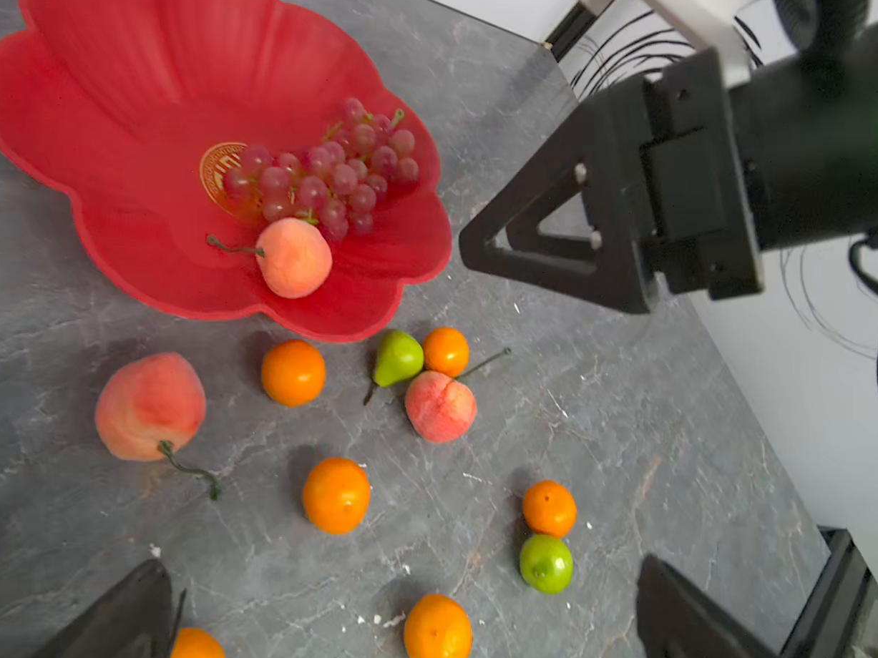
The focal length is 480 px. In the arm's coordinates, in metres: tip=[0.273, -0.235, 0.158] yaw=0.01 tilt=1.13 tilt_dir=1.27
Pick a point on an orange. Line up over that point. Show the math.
Orange: pixel (336, 491)
Spot straight below the gripper: (207, 616)
Offset right in the picture ~ 0.042 m
Offset up in the picture ~ 0.047 m
Picture right, in the arm's axes = (cos(yaw), sin(yaw)) = (cos(0.01), sin(0.01)) = (1.000, 0.010)
Picture up, in the arm's axes = (-sin(yaw), cos(yaw)) = (-0.010, 1.000)
Move = offset right * picture right + offset up * picture up = 0.042 * (1.000, 0.010) + 0.047 * (-0.010, 1.000) = (0.042, 0.047) m
Goal = tip + move = (0.273, -0.235) + (0.042, 0.047) = (0.315, -0.188) m
Distance to move = sqrt(0.042**2 + 0.047**2) = 0.063 m
Lined up before moving (within 0.02 m)? 0.063 >= 0.02, so no
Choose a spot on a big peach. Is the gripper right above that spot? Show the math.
Big peach: pixel (441, 405)
Spot straight below the gripper: (207, 616)
Offset right in the picture ~ 0.103 m
Offset up in the picture ~ 0.097 m
Picture right, in the arm's axes = (cos(yaw), sin(yaw)) = (cos(0.01), sin(0.01)) = (1.000, 0.010)
Picture up, in the arm's axes = (-sin(yaw), cos(yaw)) = (-0.010, 1.000)
Move = offset right * picture right + offset up * picture up = 0.103 * (1.000, 0.010) + 0.097 * (-0.010, 1.000) = (0.102, 0.098) m
Goal = tip + move = (0.273, -0.235) + (0.102, 0.098) = (0.375, -0.137) m
Distance to move = sqrt(0.102**2 + 0.098**2) = 0.141 m
Lined up (within 0.02 m)? 0.141 >= 0.02, so no
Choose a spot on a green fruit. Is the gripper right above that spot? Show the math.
Green fruit: pixel (547, 560)
Spot straight below the gripper: (207, 616)
Offset right in the picture ~ 0.181 m
Offset up in the picture ~ 0.026 m
Picture right, in the arm's axes = (cos(yaw), sin(yaw)) = (cos(0.01), sin(0.01)) = (1.000, 0.010)
Picture up, in the arm's axes = (-sin(yaw), cos(yaw)) = (-0.010, 1.000)
Move = offset right * picture right + offset up * picture up = 0.181 * (1.000, 0.010) + 0.026 * (-0.010, 1.000) = (0.181, 0.028) m
Goal = tip + move = (0.273, -0.235) + (0.181, 0.028) = (0.454, -0.207) m
Distance to move = sqrt(0.181**2 + 0.028**2) = 0.183 m
Lined up (within 0.02 m)? 0.183 >= 0.02, so no
